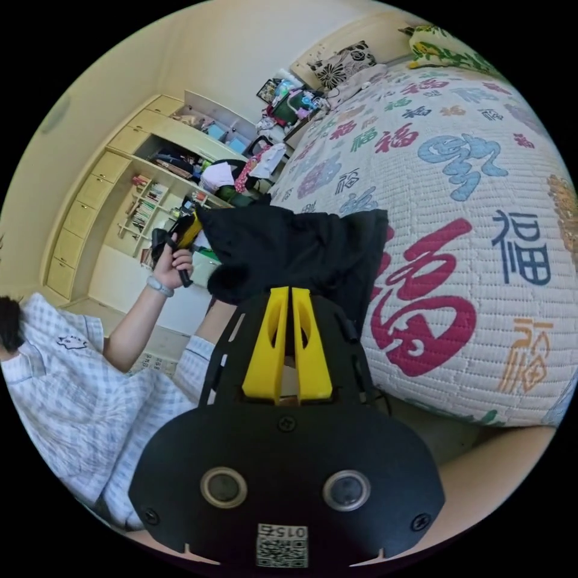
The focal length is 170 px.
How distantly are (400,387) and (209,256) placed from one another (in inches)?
95.09

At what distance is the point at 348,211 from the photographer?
0.270 m

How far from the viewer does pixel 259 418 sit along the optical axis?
0.148 ft

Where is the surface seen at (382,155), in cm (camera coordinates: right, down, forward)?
(18.5, -27.0, 23.8)

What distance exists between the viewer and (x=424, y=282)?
0.140 metres

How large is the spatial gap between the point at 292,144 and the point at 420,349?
211.7 centimetres

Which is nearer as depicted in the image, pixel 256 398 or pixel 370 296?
pixel 256 398

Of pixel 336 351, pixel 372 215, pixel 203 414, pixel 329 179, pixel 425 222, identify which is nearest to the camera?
pixel 203 414

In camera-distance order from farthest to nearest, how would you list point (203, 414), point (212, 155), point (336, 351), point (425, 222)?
point (212, 155)
point (425, 222)
point (336, 351)
point (203, 414)

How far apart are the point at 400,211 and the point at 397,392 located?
22.9 cm

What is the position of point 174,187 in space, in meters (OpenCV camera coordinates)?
(-1.668, -1.514, 1.827)

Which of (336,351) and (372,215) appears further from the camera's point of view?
(372,215)

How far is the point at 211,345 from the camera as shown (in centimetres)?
35.5

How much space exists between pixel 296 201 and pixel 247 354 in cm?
50.8

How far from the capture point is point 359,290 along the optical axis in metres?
0.199

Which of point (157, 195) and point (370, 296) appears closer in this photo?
point (370, 296)

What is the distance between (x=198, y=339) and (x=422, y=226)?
0.486 meters

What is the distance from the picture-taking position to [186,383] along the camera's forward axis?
28.2cm

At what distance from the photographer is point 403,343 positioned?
0.145 m

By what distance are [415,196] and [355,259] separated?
128 millimetres

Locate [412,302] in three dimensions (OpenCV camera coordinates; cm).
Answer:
(12.6, 1.0, 14.6)

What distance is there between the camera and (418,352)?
5.12 inches

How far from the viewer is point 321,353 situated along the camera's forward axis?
0.072 meters
